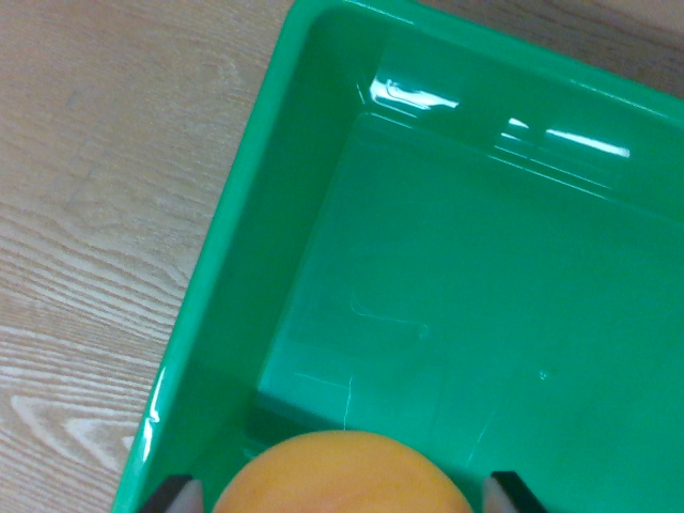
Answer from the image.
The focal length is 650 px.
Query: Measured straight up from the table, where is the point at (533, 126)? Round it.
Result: ~6 cm
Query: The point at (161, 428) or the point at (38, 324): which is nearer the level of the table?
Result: the point at (38, 324)
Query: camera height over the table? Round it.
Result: ~42 cm
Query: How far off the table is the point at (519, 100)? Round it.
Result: ~9 cm
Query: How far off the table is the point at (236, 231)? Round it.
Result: ~13 cm
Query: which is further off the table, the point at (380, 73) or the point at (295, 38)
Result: the point at (295, 38)
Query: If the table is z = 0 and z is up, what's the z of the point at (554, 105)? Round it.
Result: ~10 cm
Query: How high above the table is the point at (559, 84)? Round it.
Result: ~13 cm
